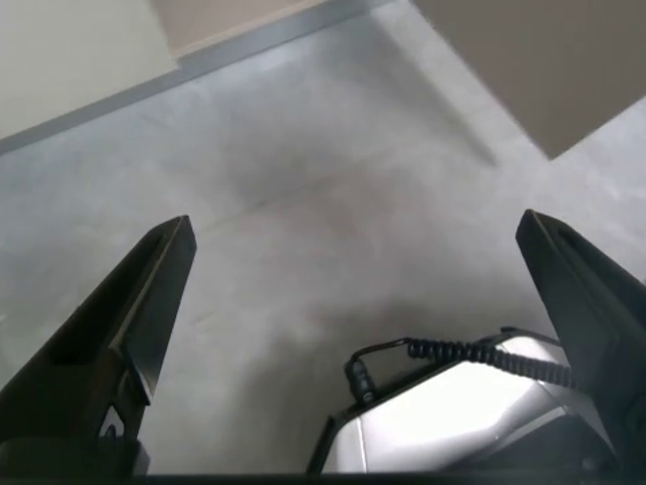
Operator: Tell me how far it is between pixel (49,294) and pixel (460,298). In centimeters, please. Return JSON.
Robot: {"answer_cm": 67.6}
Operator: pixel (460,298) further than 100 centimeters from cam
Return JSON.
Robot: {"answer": false}
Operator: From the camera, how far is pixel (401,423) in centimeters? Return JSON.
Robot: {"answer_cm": 45.4}
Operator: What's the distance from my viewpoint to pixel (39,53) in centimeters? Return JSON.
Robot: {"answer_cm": 51.8}
